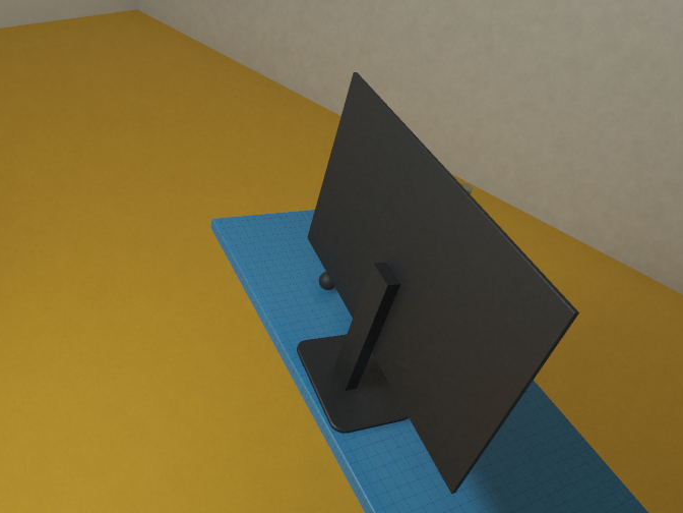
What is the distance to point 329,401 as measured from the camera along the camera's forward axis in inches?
43.43

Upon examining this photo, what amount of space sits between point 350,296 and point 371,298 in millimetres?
130

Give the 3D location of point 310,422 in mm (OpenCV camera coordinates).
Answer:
(-105, 565, 2042)

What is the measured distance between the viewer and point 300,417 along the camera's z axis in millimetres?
2047

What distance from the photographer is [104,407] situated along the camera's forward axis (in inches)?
74.18

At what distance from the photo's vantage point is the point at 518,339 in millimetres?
753

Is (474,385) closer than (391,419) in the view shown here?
Yes

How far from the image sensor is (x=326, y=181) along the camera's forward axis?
120.4 centimetres

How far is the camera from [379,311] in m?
1.01

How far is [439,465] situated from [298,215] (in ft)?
2.67

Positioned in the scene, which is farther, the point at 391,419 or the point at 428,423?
the point at 391,419

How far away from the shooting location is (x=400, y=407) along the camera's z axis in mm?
1135

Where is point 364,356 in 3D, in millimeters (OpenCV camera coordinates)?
(41, 180, 1082)

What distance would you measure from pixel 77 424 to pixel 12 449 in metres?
0.18

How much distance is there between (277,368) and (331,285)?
3.095 ft

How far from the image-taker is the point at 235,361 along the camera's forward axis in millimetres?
2163

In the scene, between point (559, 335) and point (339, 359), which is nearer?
point (559, 335)
